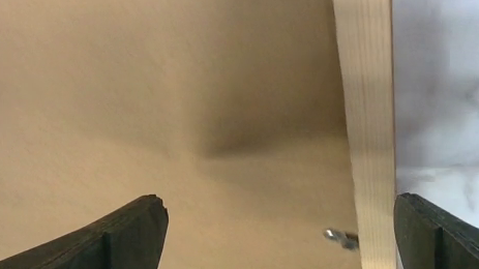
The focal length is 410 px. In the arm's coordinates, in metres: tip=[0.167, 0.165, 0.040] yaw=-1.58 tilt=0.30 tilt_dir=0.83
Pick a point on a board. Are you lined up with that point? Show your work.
Board: at (139, 35)
Where the gripper would land: (292, 167)
Offset right in the image ≈ -0.055 m
Offset up in the image ≈ 0.051 m
Image right, in the arm's axes = (cos(yaw), sin(yaw)) = (cos(-1.58), sin(-1.58)) = (-0.009, -1.000)
Image up, in the arm's axes = (-sin(yaw), cos(yaw)) = (1.000, -0.009)
Move = offset right * image right + offset up * image up = -0.055 * (-0.009, -1.000) + 0.051 * (1.000, -0.009) = (0.051, 0.055) m
New position = tip + move = (0.167, 0.165) + (0.051, 0.055) = (0.218, 0.220) m
Distance to move = sqrt(0.051^2 + 0.055^2) = 0.075 m
Lined up (within 0.02 m)? 0.075 >= 0.02, so no
